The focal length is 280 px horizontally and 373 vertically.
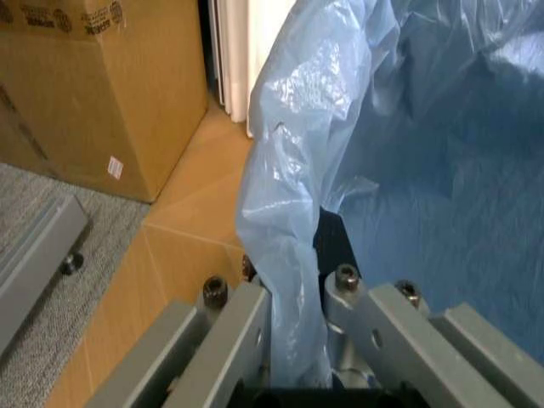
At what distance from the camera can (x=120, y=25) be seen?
1.499 ft

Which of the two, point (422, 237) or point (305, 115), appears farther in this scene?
point (422, 237)

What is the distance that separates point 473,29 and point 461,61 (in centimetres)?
1.3

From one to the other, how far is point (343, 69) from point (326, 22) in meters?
0.015

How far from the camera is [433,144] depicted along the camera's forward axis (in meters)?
0.193

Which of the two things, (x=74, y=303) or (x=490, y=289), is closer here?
(x=490, y=289)

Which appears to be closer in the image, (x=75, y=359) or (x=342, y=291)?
(x=342, y=291)

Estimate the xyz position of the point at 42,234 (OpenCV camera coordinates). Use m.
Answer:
(-0.384, 0.037, 0.460)

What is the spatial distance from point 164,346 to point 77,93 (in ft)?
1.821

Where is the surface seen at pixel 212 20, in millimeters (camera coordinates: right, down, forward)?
(-149, -356, 708)

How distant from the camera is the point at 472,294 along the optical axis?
0.202 metres

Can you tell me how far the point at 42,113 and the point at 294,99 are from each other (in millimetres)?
645

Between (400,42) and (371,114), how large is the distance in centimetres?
3.6

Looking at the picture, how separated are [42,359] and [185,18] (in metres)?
0.583

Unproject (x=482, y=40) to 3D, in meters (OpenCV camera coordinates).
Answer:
(0.119, -0.069, 0.153)

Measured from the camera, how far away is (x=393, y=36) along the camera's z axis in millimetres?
154

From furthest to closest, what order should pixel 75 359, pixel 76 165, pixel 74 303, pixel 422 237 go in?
pixel 76 165 → pixel 74 303 → pixel 75 359 → pixel 422 237

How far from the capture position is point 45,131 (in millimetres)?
564

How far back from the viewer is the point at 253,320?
0.074 metres

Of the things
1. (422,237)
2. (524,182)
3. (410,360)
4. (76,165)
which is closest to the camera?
(410,360)

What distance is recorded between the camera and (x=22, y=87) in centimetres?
50.9

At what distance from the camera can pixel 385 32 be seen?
0.496ft

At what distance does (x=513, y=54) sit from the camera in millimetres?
152
